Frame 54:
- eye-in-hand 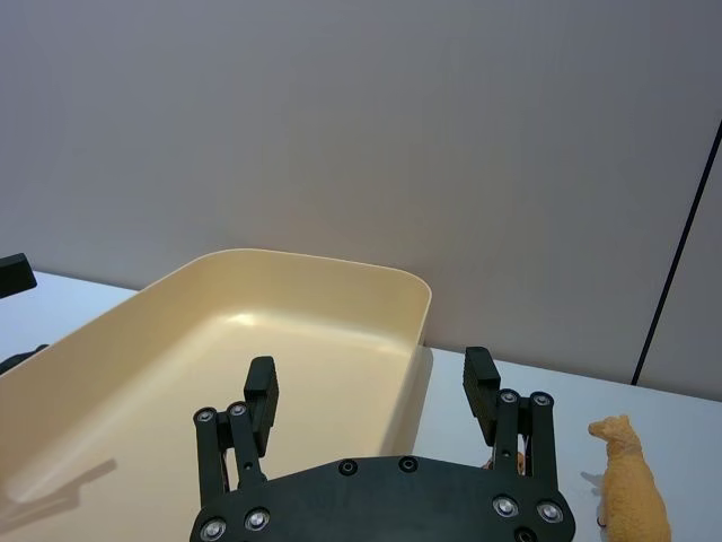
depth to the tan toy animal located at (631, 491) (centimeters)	24
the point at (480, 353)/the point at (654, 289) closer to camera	point at (480, 353)
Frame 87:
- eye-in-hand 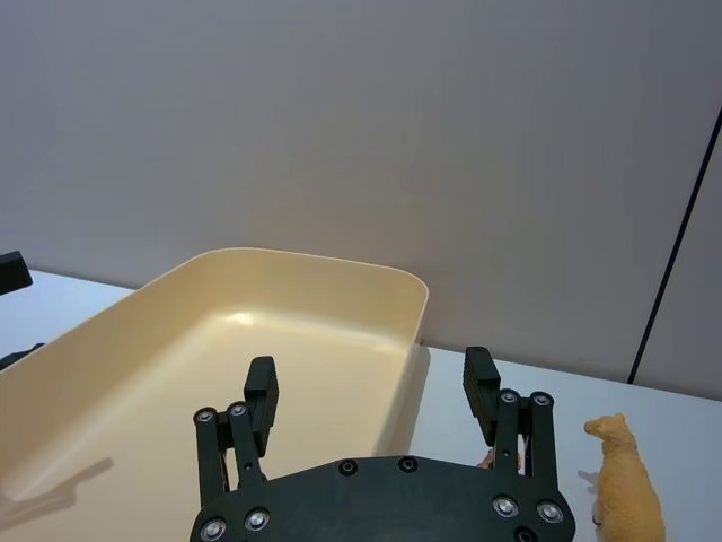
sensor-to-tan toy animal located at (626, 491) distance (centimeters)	24
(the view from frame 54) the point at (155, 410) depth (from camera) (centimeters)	37
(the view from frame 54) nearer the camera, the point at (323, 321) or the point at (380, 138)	point at (380, 138)
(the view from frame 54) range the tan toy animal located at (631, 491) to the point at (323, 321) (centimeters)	31
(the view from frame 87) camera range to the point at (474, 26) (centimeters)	33
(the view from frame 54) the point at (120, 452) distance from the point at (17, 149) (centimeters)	41
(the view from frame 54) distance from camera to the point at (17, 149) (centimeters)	52
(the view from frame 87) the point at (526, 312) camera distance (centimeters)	41
